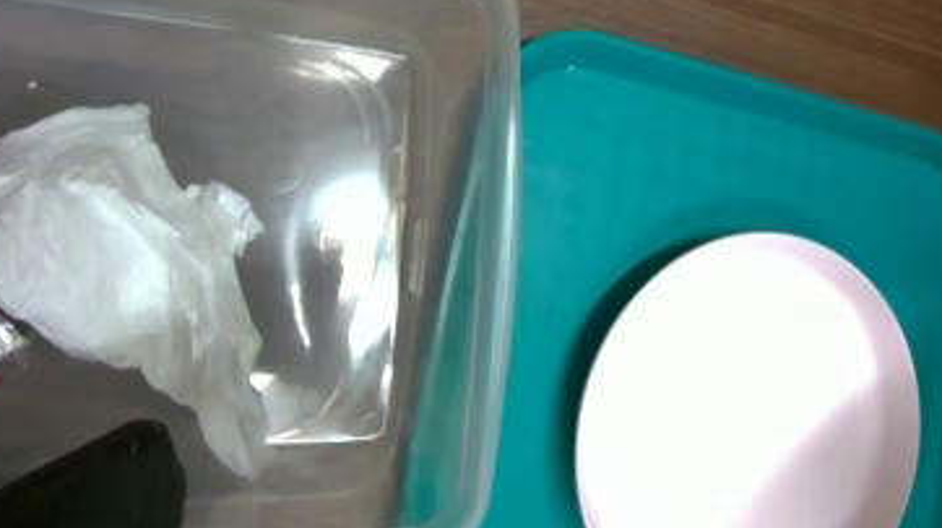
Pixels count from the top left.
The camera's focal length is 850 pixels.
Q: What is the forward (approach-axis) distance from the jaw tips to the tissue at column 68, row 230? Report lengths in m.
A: 0.152
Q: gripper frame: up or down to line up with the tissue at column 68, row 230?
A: down
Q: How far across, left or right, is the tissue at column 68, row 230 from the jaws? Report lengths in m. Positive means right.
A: -0.159
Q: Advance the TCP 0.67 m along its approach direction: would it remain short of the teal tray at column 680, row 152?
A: nope
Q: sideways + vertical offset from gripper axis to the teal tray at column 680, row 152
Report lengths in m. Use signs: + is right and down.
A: 0.043, 0.099
